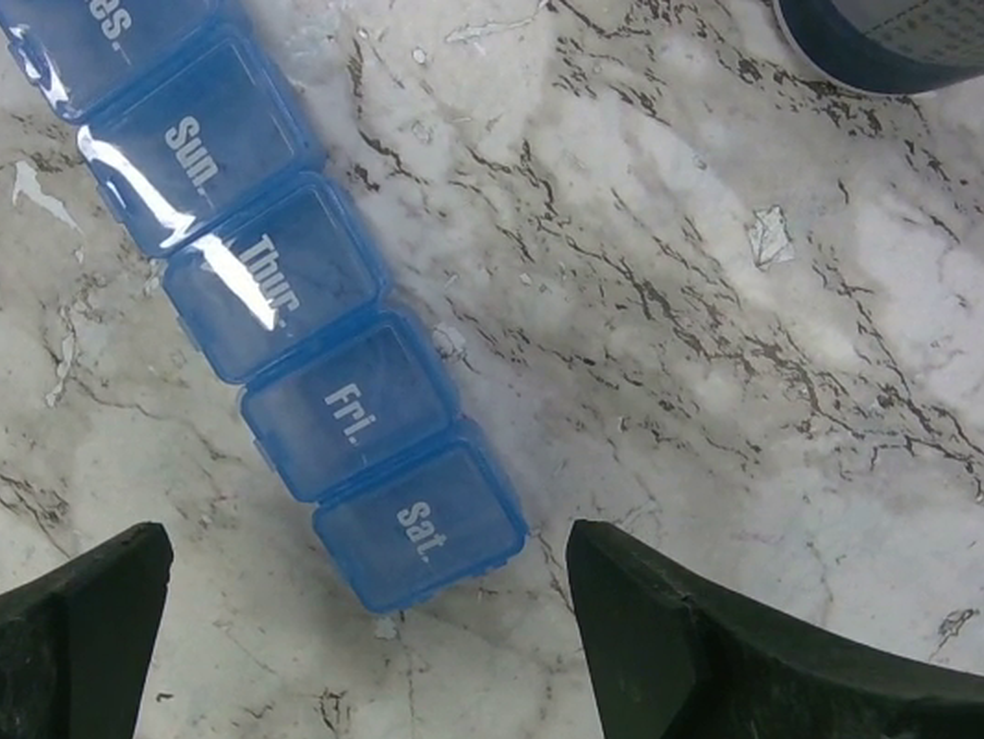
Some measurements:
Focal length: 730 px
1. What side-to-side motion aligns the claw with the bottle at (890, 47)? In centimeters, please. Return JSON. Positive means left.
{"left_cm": -8.3}
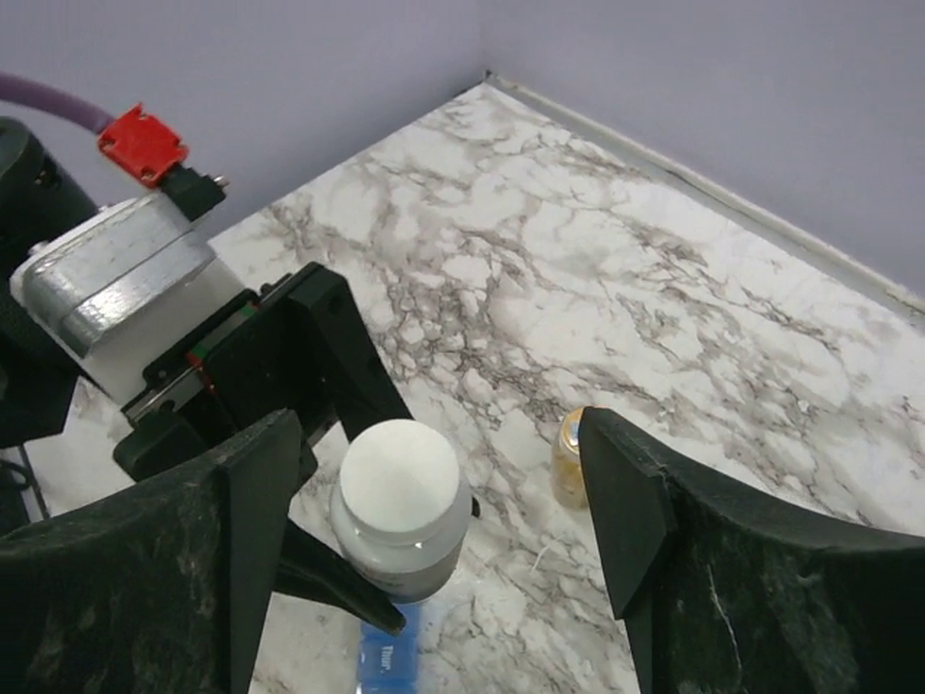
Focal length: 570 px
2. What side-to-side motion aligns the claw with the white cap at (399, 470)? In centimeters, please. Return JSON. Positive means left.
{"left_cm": 1.4}
